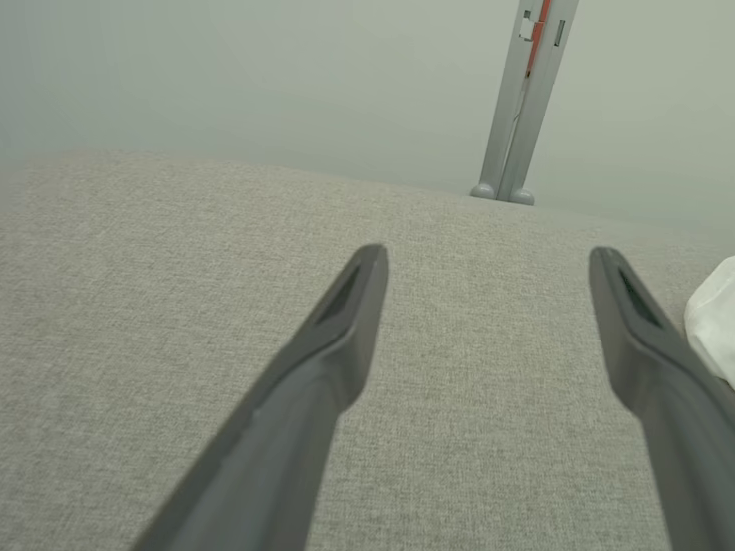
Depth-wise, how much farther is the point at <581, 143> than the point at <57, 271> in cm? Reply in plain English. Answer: 38.9cm more distance.
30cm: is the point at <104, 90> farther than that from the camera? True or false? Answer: True
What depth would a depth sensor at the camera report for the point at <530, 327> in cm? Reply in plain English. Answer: 28.1cm from the camera.
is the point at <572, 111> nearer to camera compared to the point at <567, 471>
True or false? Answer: False
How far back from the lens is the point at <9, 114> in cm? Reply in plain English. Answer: 75.8cm, roughly.
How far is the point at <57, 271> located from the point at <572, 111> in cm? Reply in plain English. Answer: Just about 63.6cm.
